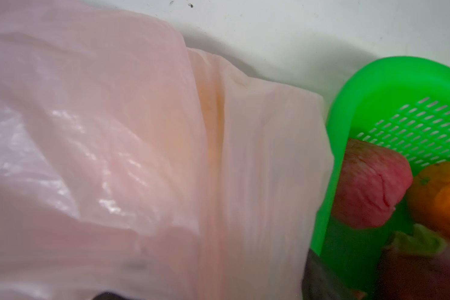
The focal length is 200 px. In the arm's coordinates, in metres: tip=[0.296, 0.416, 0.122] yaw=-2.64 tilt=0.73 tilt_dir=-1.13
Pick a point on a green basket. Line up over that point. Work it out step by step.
Green basket: at (411, 105)
Spot straight below the gripper: (220, 230)
Gap right in the image ≈ 0.151 m
Gap up in the image ≈ 0.095 m
Image right, in the arm's axes = (cos(yaw), sin(yaw)) = (cos(-2.64), sin(-2.64)) = (-0.877, -0.481)
Image up, in the arm's axes = (-sin(yaw), cos(yaw)) = (0.481, -0.877)
Move = gap right × image right + gap up × image up = 0.151 × (-0.877, -0.481) + 0.095 × (0.481, -0.877) = (-0.087, -0.156) m
Goal = tip + move = (0.296, 0.416) + (-0.087, -0.156) = (0.209, 0.260) m
Length of the move = √((-0.087)² + (-0.156)²) = 0.179 m
Already lined up (within 0.02 m)? 0.179 ≥ 0.02, so no
